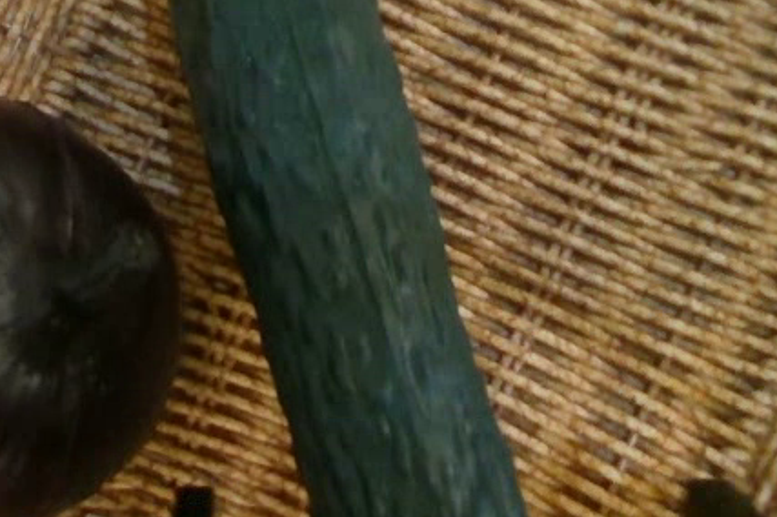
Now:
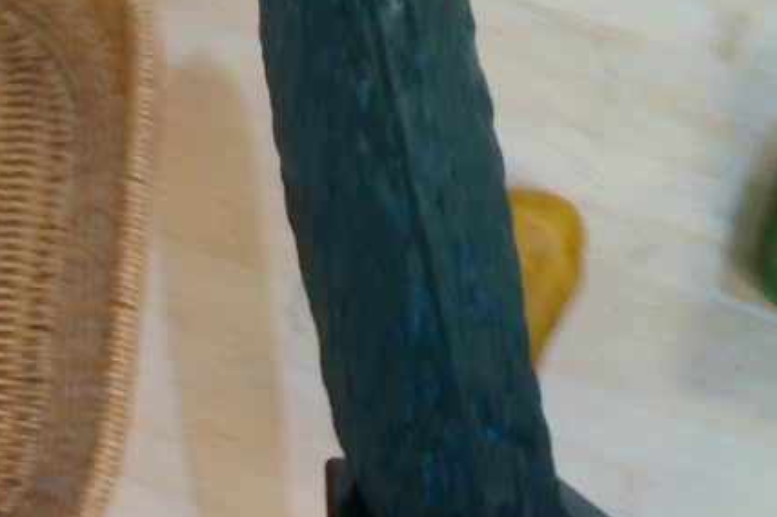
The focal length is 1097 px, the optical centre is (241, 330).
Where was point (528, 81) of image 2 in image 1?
out of view
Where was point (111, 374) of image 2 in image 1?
out of view
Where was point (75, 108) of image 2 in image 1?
out of view
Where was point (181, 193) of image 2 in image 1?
out of view
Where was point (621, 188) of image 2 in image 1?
out of view
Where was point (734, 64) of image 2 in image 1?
out of view
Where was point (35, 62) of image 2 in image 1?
out of view
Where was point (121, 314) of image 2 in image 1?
out of view
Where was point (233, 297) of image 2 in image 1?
out of view
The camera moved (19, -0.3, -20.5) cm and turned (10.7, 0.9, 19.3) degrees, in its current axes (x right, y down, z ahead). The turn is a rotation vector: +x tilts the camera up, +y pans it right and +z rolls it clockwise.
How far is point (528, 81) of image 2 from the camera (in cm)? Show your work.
In image 1: out of view, so can't triangulate
Depth by eye ≈ 43.9 cm
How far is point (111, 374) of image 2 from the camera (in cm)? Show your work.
In image 1: out of view, so can't triangulate
Depth by eye ≈ 36.3 cm
